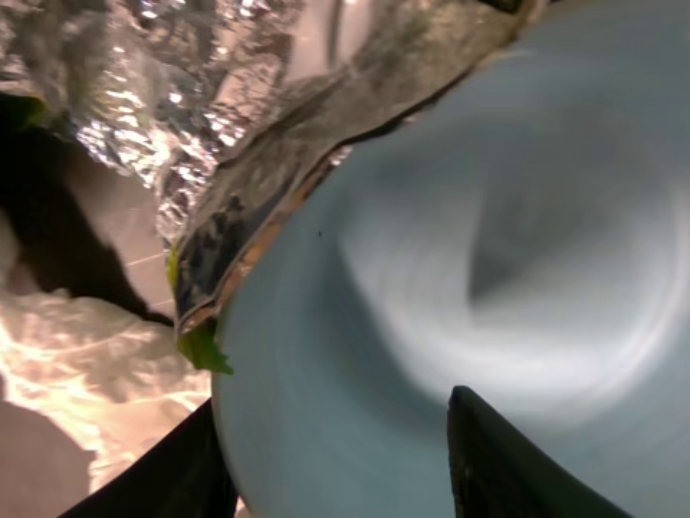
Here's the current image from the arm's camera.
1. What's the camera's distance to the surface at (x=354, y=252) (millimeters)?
98 mm
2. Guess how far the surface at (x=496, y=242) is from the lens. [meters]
0.10 m
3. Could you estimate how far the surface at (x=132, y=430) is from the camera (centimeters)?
11 cm
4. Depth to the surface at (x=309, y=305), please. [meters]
0.09 m
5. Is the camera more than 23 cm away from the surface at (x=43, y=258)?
no
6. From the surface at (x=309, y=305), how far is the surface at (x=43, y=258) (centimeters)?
7 cm
